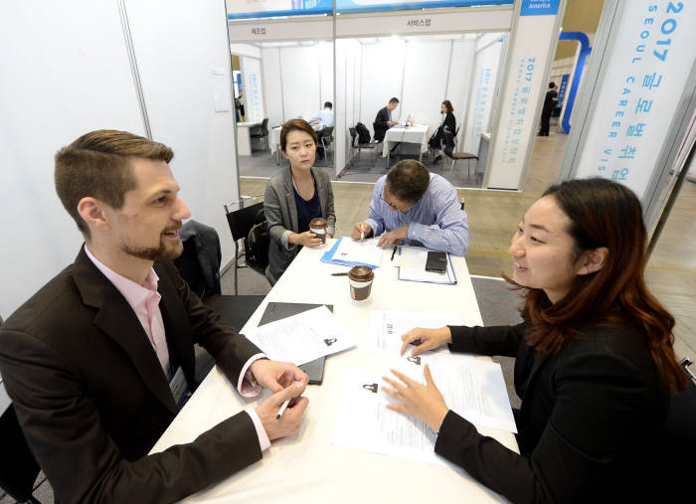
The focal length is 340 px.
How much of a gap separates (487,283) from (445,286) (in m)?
1.88

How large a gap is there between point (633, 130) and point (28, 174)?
376 centimetres

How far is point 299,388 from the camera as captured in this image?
0.91 metres

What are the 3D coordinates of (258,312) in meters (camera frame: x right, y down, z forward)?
(-0.36, 0.24, 1.37)

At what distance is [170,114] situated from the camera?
2570mm

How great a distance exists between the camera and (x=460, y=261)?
1.83m

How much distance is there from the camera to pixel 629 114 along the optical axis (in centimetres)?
250

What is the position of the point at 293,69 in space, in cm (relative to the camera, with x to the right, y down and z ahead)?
(-140, -472, 876)

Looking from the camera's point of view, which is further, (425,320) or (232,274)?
(232,274)

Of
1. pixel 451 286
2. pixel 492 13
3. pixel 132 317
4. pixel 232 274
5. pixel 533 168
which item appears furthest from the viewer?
pixel 533 168

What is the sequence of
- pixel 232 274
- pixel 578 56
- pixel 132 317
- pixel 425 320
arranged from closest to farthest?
pixel 132 317
pixel 425 320
pixel 232 274
pixel 578 56

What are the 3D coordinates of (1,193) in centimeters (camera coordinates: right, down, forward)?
(-156, -26, 153)

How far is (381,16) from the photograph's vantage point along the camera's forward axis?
4.89 meters

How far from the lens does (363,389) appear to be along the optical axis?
0.99 m

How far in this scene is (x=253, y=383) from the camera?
3.34 feet

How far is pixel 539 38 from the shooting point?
4.78 meters

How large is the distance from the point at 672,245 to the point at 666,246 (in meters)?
0.10

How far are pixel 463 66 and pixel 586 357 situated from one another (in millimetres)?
8835

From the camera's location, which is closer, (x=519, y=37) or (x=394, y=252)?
(x=394, y=252)

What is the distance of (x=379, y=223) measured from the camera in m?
2.34

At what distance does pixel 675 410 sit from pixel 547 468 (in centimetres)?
41

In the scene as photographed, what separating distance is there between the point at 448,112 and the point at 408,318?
22.0ft

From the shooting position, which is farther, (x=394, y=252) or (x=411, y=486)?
(x=394, y=252)
